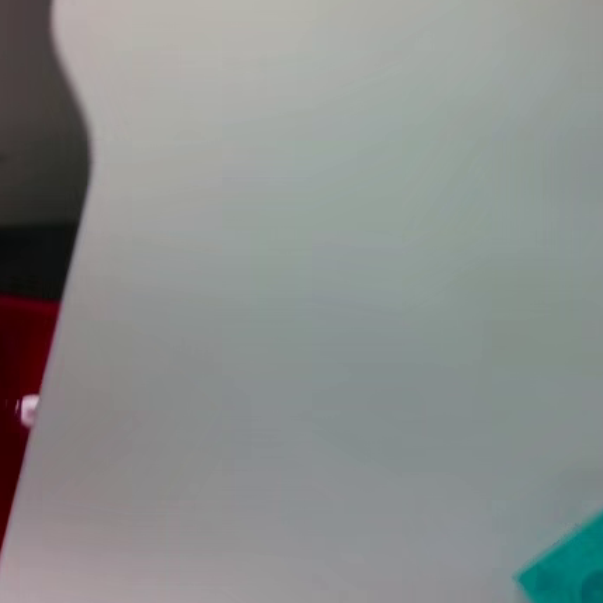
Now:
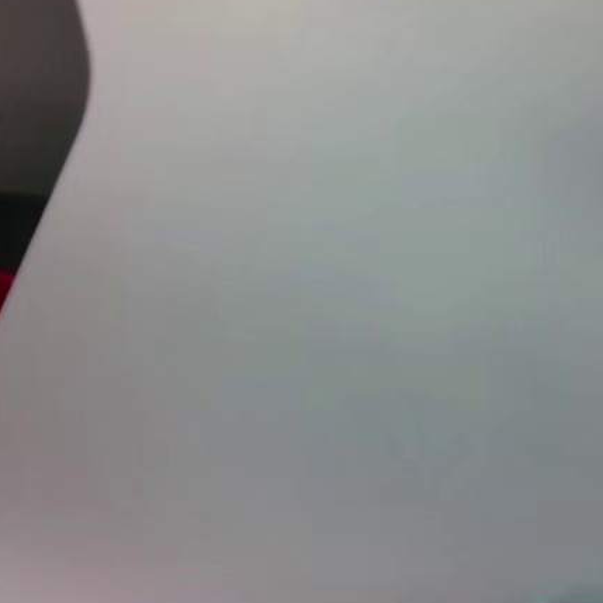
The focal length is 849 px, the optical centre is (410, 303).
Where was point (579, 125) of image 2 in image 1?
[515, 114]
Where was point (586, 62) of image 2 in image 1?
[514, 57]
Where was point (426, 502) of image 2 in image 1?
[423, 452]
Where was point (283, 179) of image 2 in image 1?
[267, 198]
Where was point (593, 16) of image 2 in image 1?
[516, 14]
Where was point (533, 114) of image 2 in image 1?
[473, 110]
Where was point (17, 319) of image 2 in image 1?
[65, 349]
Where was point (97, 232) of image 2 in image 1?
[119, 267]
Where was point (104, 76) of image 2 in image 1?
[104, 132]
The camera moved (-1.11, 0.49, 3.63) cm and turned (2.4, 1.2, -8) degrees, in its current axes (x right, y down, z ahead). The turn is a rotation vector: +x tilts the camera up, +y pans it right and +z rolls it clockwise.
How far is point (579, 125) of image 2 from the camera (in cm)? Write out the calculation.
Same point in image 1: (515, 114)
Lens distortion: small
With the camera's turn undone = (515, 114) rotated by (-2.4, -1.2, 8) degrees = (519, 166)
Parallax in x = 519 - 579 = -60 px
Pixels from centre = 519 - 410 = 109 px
Depth = (focal length * move right - pixels from centre * move ahead) / parallax = (849 * (-1.11) - 109 * 3.63) / (-60) = (-942.39 - 395.67) / (-60) = -1338.06 / (-60) = 22.3 cm
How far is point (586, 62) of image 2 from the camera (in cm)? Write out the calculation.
Same point in image 1: (514, 57)
Lens distortion: small
With the camera's turn undone = (514, 57) rotated by (-2.4, -1.2, 8) degrees = (525, 111)
Parallax in x = 525 - 586 = -61 px
Pixels from centre = 525 - 410 = 115 px
Depth = (focal length * move right - pixels from centre * move ahead) / parallax = (849 * (-1.11) - 115 * 3.63) / (-61) = (-942.39 - 417.45) / (-61) = -1359.84 / (-61) = 22.3 cm
